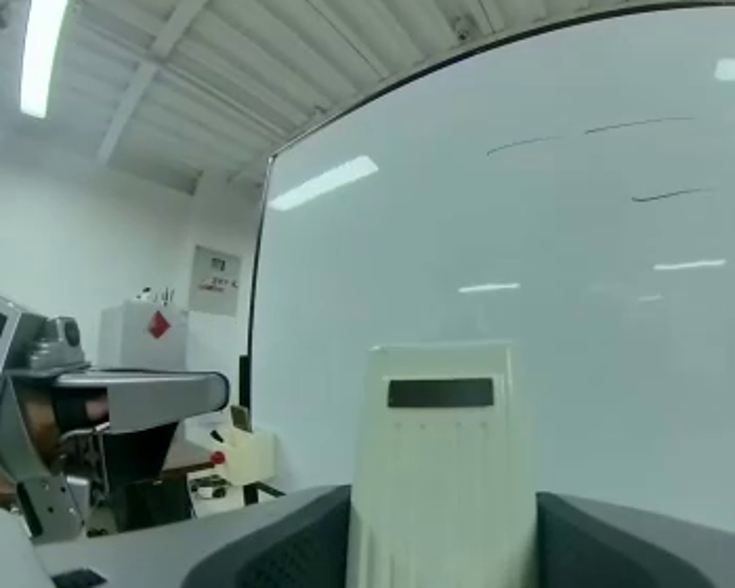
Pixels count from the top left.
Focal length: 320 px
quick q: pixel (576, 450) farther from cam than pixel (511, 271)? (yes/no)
no
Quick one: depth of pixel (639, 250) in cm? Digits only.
28.4
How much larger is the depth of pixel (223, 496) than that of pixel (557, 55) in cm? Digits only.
192.9
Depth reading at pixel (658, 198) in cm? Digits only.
27.6
